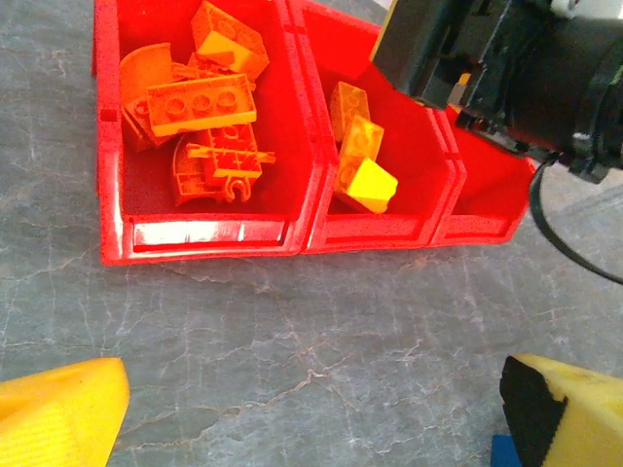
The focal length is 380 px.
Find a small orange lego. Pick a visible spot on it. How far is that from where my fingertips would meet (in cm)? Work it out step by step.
Where the fingertips would meet: pixel (311, 376), depth ≈ 9.4 cm
Small orange lego: pixel (212, 102), depth ≈ 24.1 cm
Forward = object depth - fingertip depth = 24.1 - 9.4 = 14.7 cm
Right of the fingertips ≈ -6.1 cm
Down from the fingertips ≈ -11.8 cm
Total distance = √(forward² + right² + down²) = √(14.7² + (-6.1)² + (-11.8)²) = 19.8 cm
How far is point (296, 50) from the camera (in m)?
0.256
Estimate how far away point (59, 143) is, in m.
0.237
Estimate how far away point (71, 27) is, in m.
0.270
